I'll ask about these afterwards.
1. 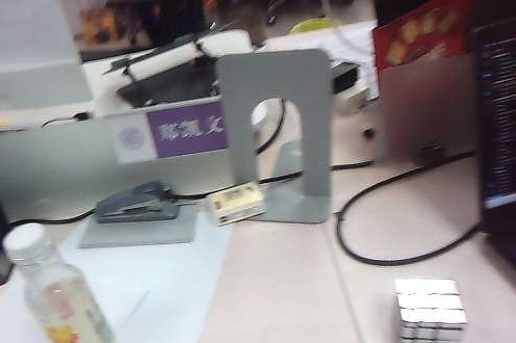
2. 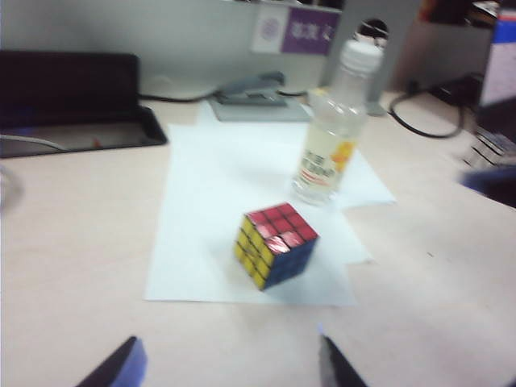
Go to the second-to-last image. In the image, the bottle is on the left.
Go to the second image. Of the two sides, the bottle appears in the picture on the right.
